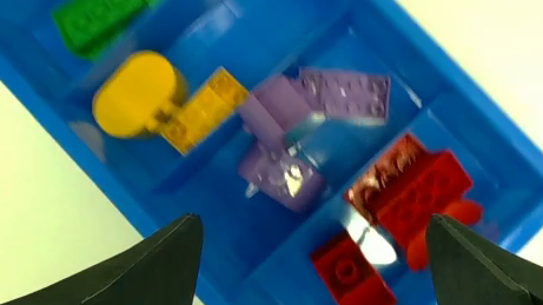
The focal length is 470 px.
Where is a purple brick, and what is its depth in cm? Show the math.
Pixel: (278, 106)
Edge pixels: (252, 132), (303, 93)
Size in pixels = √((303 − 252)² + (132 − 93)²) = 64 px
True size ≈ 3.9 cm
Depth = focal length × true size ÷ size in pixels = 470 × 3.9 ÷ 64 = 28.6 cm
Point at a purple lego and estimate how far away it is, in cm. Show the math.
Pixel: (280, 174)
Edge pixels: (248, 153), (316, 198)
Size in pixels = √((316 − 248)² + (198 − 153)²) = 82 px
True size ≈ 5.7 cm
Depth = focal length × true size ÷ size in pixels = 470 × 5.7 ÷ 82 = 32.7 cm
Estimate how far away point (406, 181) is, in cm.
30.0
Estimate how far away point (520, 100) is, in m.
0.346
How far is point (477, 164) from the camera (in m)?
0.337
